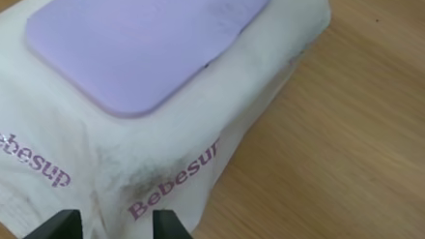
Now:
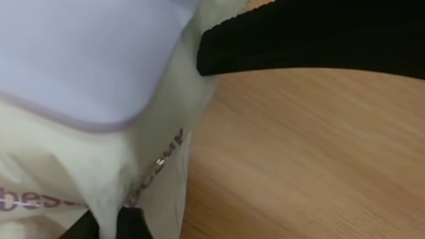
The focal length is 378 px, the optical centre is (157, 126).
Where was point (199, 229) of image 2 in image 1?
[249, 227]
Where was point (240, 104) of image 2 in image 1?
[296, 128]
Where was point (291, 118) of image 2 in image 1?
[342, 144]
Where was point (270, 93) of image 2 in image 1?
[325, 121]
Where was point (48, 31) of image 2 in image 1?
[153, 63]
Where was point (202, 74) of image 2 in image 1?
moved
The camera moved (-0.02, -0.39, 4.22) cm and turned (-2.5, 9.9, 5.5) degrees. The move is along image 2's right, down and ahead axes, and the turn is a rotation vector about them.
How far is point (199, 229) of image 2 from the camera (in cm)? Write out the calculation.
Match in image 1: (249, 227)
Lens distortion: small
With the camera's turn undone = (249, 227) rotated by (2.5, -9.9, -5.5) degrees = (190, 201)
Shift in y = 201 - 229 = -28 px
Pixels from centre = 201 - 126 = 75 px
Depth = (focal length * move down - pixels from centre * move ahead) / shift = (378 * (-0.39) - 75 * 4.22) / (-28) = (-147.42 - 316.5) / (-28) = -463.92 / (-28) = 16.6 cm
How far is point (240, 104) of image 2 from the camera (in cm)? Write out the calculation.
Match in image 1: (296, 128)
Lens distortion: small
With the camera's turn undone = (296, 128) rotated by (2.5, -9.9, -5.5) degrees = (225, 102)
Shift in x = 225 - 240 = -15 px
Pixels from centre = 225 - 157 = 68 px
Depth = (focal length * move right - pixels from centre * move ahead) / shift = (378 * (-0.02) - 68 * 4.22) / (-15) = (-7.56 - 286.96) / (-15) = -294.52 / (-15) = 19.6 cm
